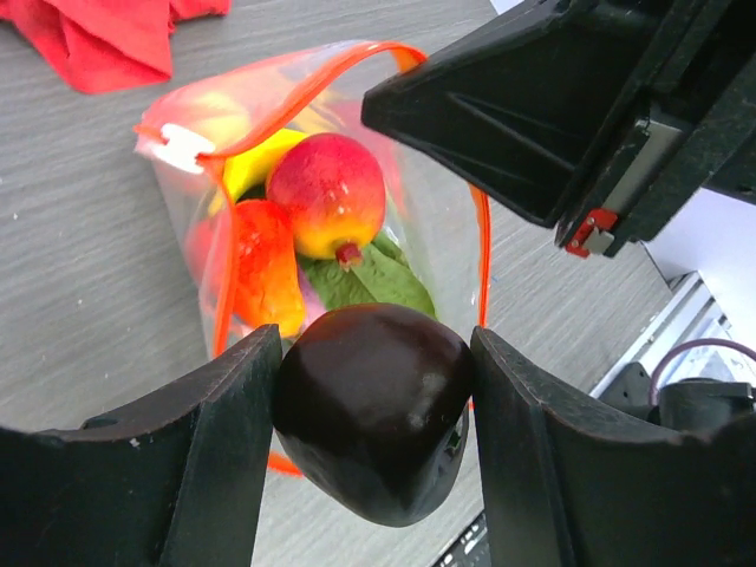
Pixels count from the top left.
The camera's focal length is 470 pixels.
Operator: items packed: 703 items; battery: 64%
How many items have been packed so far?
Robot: So far, 703 items have been packed.
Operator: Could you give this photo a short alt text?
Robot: Black gripper fingers hold a dark, shiny object in front of an open bag of colourful toy produce.
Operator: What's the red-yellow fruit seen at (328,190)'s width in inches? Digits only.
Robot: 2.6
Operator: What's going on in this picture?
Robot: A gripper is holding a dark, glossy, rounded object near an open, see-through bag with orange edging that has colourful fruit and vegetable shapes inside, all above a grey wood-look surface.
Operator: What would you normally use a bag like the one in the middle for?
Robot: Holding and carrying things
